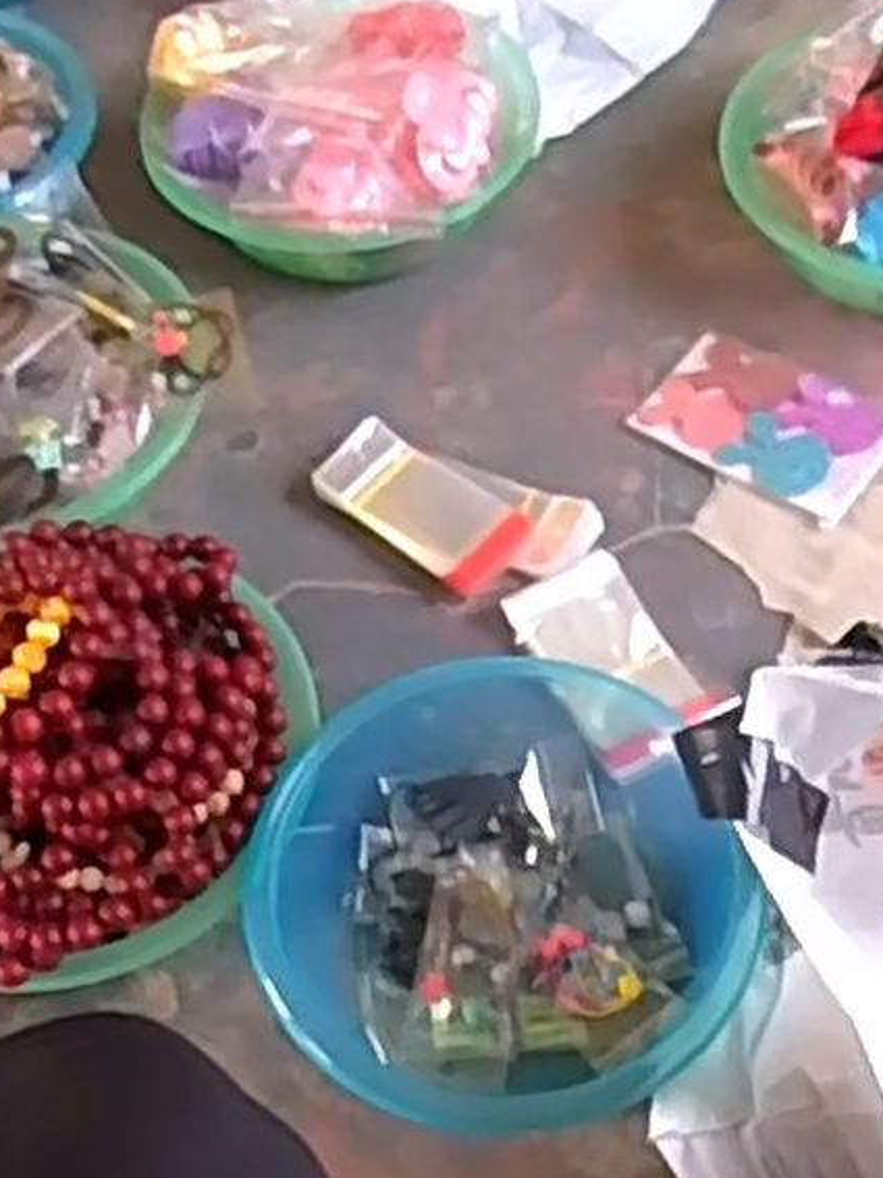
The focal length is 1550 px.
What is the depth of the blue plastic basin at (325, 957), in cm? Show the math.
Opposite edges: (239, 907), (770, 907)
Actual span ≈ 24.8 cm
Apparent span = 770 - 239 = 531 px
Distance = focal length × actual span / apparent span = 1550 × 24.8 / 531 = 72.4 cm
